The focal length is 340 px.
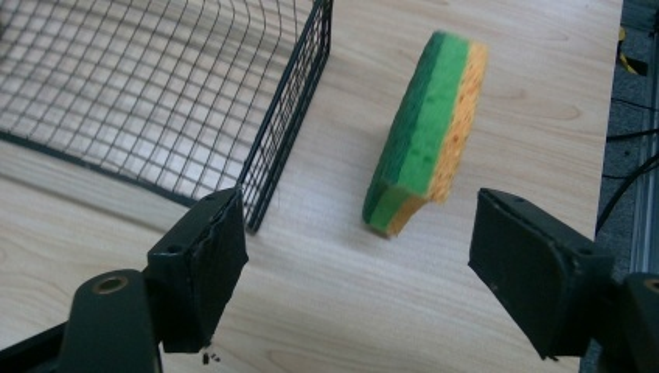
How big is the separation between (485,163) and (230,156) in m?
0.173

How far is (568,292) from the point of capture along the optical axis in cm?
6.5

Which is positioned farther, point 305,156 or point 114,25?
point 114,25

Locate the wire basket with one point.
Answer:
[288,117]

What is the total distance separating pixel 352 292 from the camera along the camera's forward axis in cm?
20.5

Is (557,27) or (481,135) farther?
(557,27)

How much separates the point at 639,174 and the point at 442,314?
94.0 cm

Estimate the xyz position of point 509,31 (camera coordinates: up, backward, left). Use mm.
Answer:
(120, -261, -140)

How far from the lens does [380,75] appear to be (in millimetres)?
246

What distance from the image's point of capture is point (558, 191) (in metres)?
0.227

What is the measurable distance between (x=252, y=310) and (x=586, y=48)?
12.19 inches

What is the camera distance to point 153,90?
9.26 inches

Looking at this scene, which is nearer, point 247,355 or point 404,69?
point 247,355

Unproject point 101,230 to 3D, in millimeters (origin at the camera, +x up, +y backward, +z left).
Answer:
(-28, -211, 143)

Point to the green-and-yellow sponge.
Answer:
[423, 132]

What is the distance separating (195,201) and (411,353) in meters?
0.161

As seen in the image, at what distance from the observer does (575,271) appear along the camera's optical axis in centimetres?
6.4

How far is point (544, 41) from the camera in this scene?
260mm

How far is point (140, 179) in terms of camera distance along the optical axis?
0.717ft
